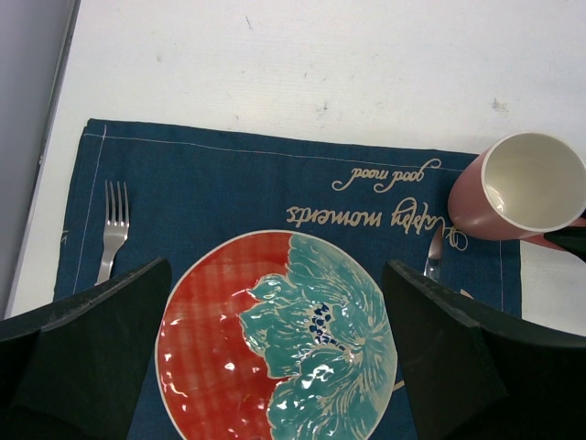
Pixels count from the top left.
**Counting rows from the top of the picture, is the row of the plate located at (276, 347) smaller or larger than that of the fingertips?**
The row number is larger for the plate located at (276, 347).

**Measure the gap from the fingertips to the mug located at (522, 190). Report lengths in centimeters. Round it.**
Measured at the fingertips, my distance to the mug located at (522, 190) is 29 centimetres.

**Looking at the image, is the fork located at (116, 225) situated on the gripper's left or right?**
Horizontally, the fork located at (116, 225) is offset from the gripper to the left.

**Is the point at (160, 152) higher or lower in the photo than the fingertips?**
In the photo, the point at (160, 152) appears higher than the fingertips.

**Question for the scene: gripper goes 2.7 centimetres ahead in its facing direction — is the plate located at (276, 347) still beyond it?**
Yes.

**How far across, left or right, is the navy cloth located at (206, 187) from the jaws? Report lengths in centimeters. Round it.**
The lateral move that lines the hand up with the navy cloth located at (206, 187) is 8 centimetres to the left.

